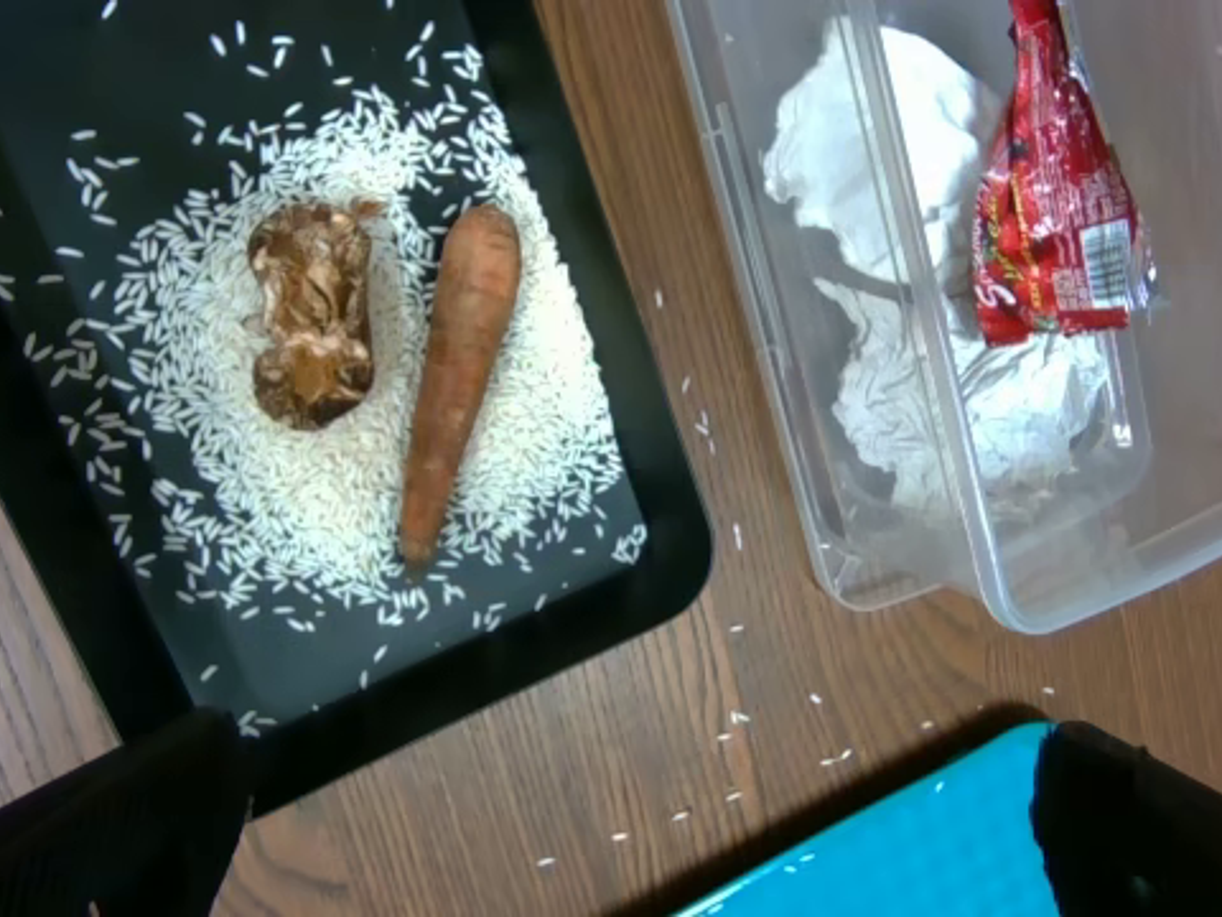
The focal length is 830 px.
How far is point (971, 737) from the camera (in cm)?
38.6
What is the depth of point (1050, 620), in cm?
25.7
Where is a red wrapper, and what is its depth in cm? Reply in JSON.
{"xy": [1057, 215], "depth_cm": 33.1}
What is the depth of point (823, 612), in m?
0.353
